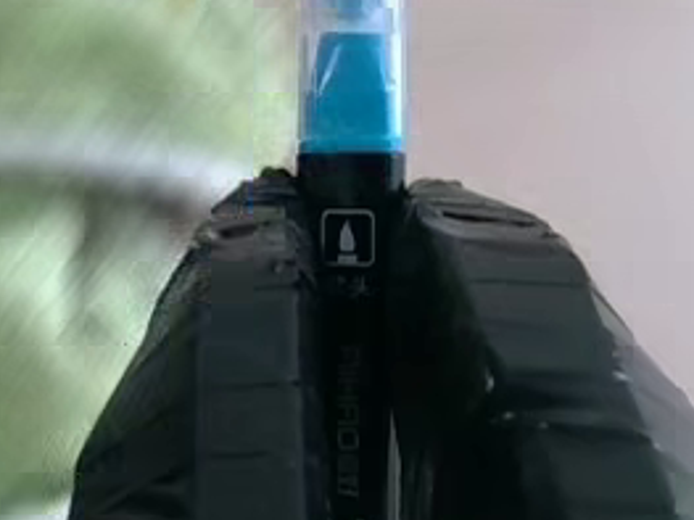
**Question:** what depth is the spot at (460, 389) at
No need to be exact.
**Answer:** 7 cm

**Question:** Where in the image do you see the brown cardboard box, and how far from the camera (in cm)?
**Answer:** I'd need a view that shows the brown cardboard box, and this one doesn't.

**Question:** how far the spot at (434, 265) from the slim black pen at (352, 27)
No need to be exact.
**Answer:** 3 cm

